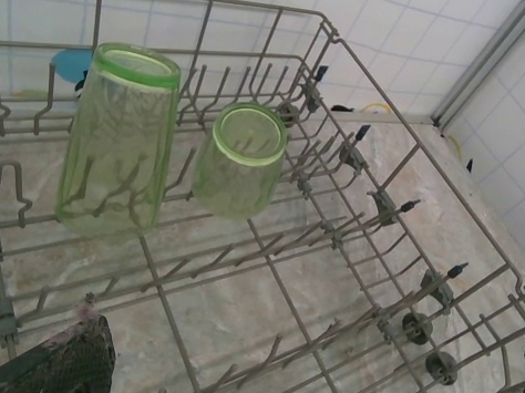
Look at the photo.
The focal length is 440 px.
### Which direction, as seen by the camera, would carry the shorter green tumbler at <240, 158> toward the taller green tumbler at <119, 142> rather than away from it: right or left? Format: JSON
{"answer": "left"}

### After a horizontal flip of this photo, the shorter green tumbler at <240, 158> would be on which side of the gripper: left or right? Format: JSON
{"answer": "right"}

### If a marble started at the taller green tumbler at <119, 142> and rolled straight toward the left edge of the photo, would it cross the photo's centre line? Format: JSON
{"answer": "no"}

